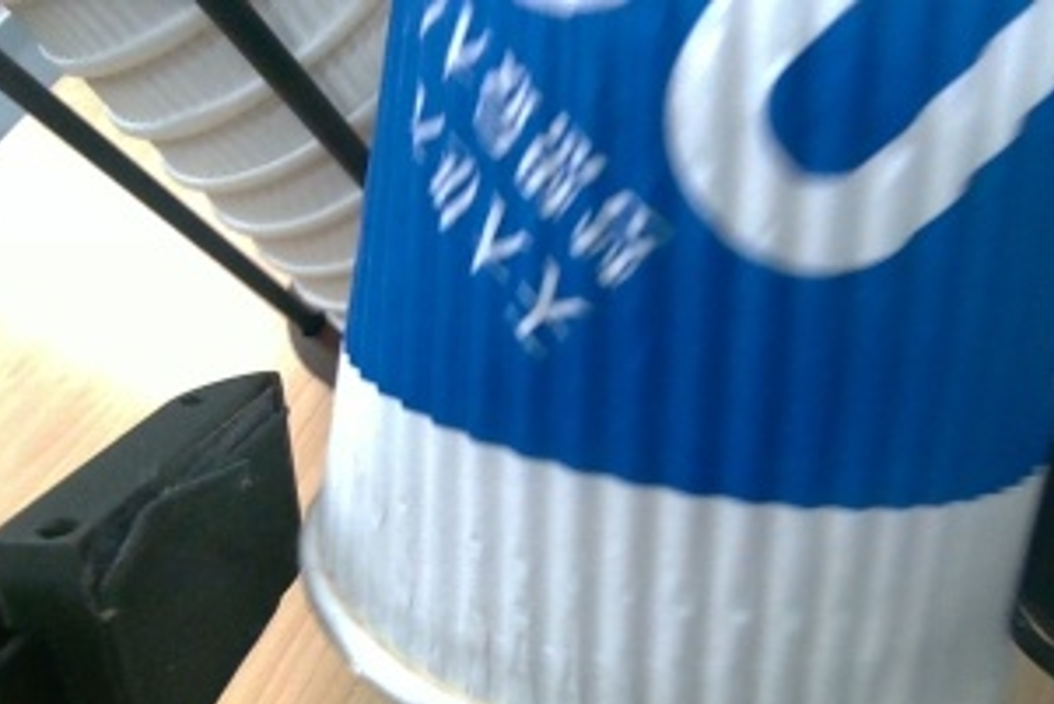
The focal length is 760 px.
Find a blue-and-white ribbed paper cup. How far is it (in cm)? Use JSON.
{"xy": [733, 204], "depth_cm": 5.2}
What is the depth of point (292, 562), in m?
0.095
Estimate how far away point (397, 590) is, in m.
0.066
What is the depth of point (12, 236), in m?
0.367
